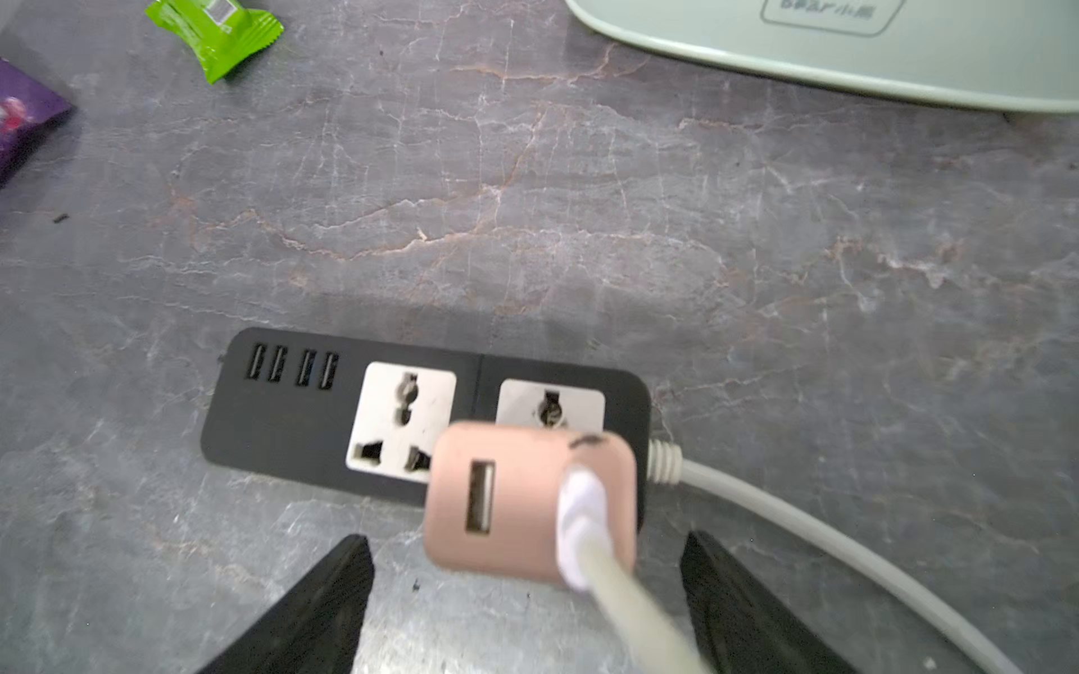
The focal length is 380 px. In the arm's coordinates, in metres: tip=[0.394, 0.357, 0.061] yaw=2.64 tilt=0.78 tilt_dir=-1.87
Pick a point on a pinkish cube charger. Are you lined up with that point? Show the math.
Pinkish cube charger: pixel (528, 501)
Going straight down, the gripper lands at: (531, 550)
Gap right in the picture ≈ 0.005 m
Gap up in the picture ≈ 0.013 m
Picture right, in the arm's axes = (cos(yaw), sin(yaw)) = (cos(2.64), sin(2.64)) = (-0.877, 0.481)
Picture up, in the arm's axes = (-sin(yaw), cos(yaw)) = (-0.481, -0.877)
Move = gap right × picture right + gap up × picture up = 0.005 × (-0.877, 0.481) + 0.013 × (-0.481, -0.877) = (-0.011, -0.009) m
Target = tip + move = (0.394, 0.357) + (-0.011, -0.009) = (0.383, 0.348) m
Length of the move = √((-0.011)² + (-0.009)²) = 0.014 m
Lined up (within 0.02 m)? 0.014 < 0.02, so yes
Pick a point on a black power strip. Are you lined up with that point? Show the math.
Black power strip: pixel (293, 419)
Going straight down, the gripper lands at: (531, 550)
Gap right in the picture ≈ -0.089 m
Gap up in the picture ≈ 0.032 m
Picture right, in the arm's axes = (cos(yaw), sin(yaw)) = (cos(2.64), sin(2.64)) = (-0.877, 0.481)
Picture up, in the arm's axes = (-sin(yaw), cos(yaw)) = (-0.481, -0.877)
Move = gap right × picture right + gap up × picture up = -0.089 × (-0.877, 0.481) + 0.032 × (-0.481, -0.877) = (0.063, -0.071) m
Target = tip + move = (0.394, 0.357) + (0.063, -0.071) = (0.457, 0.286) m
Length of the move = √(0.063² + (-0.071)²) = 0.095 m
Lined up (within 0.02 m)? 0.095 ≥ 0.02, so no
